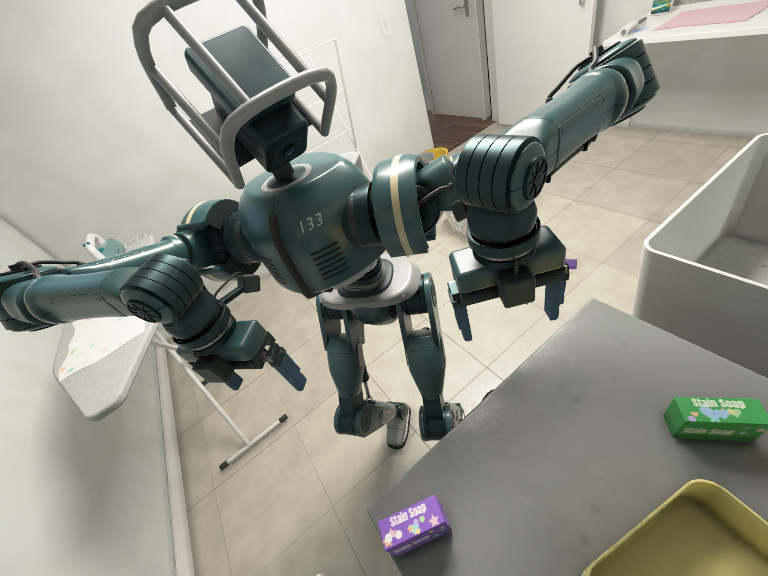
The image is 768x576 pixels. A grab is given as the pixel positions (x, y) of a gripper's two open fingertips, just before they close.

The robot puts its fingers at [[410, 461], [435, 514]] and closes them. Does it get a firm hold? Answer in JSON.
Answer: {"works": false, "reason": "finger_hits_object"}

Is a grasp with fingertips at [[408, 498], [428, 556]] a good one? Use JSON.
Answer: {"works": true}

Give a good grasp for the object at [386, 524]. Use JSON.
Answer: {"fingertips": [[409, 504], [423, 550]]}

